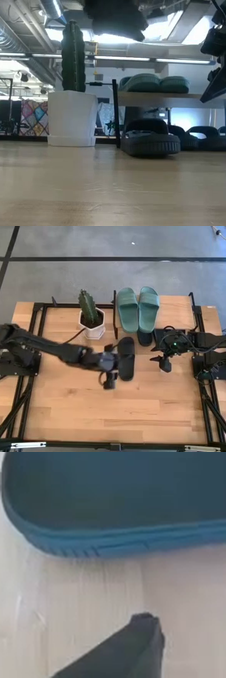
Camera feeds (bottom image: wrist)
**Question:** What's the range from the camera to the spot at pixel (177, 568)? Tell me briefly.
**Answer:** Around 23.6cm.

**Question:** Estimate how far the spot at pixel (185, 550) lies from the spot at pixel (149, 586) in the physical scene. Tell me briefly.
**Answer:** Roughly 2.4cm.

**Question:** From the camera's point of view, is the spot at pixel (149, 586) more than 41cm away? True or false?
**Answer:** false

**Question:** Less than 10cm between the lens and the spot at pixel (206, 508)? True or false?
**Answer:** false

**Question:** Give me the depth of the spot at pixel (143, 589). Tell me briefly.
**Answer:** Roughly 23.7cm.

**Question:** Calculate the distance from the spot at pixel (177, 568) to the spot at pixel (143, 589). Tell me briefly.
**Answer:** Around 1.9cm, point to point.

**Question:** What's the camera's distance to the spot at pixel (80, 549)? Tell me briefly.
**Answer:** It's about 22.7cm away.

